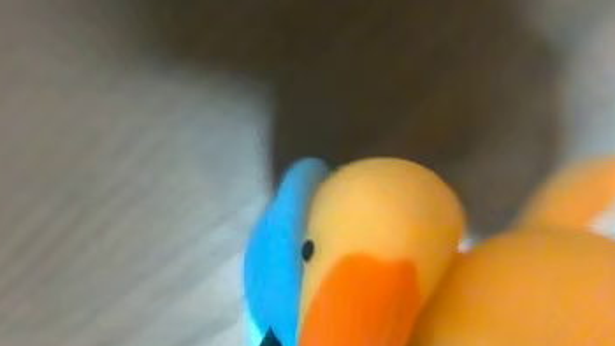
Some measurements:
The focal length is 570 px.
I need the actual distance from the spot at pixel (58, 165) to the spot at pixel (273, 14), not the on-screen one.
2.6 in
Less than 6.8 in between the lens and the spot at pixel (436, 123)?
yes
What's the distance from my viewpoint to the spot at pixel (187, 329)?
6.2 in
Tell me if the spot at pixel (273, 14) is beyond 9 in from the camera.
no
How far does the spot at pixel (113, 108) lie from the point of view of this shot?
5.3 in
